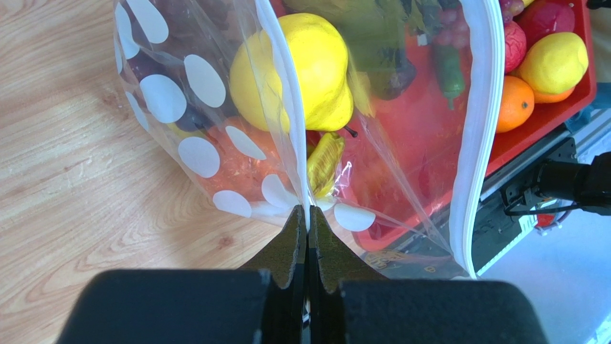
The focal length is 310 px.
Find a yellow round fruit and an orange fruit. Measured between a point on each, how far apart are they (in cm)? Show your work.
Yellow round fruit: pixel (552, 68), depth ≈ 37.1 cm
Orange fruit: pixel (518, 94), depth ≈ 38.2 cm
Difference across the image ≈ 4.4 cm
Depth difference = 38.2 - 37.1 = 1.1 cm
Total distance = √(difference across the image² + depth difference²) = √(4.4² + 1.1²) = 4.5 cm
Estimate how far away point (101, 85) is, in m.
0.270
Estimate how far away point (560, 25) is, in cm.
38.6
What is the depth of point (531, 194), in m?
0.524
